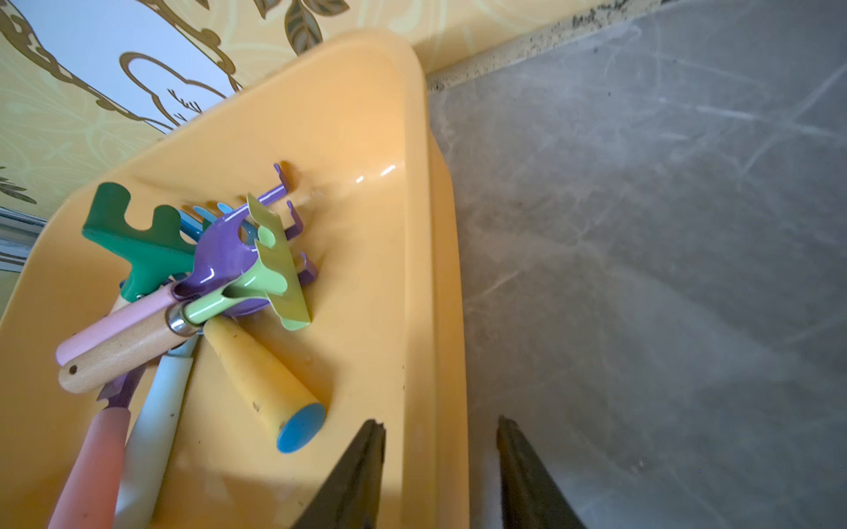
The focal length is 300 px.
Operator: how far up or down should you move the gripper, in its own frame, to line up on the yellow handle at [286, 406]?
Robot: 32 millimetres down.
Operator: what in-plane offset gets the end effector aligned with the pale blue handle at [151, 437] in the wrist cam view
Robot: 178 millimetres left; 88 millimetres down.
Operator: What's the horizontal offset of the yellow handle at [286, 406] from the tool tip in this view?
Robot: 69 millimetres left.
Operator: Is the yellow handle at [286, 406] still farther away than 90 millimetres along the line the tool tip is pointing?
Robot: No.
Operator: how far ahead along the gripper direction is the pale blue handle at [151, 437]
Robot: 60 millimetres.
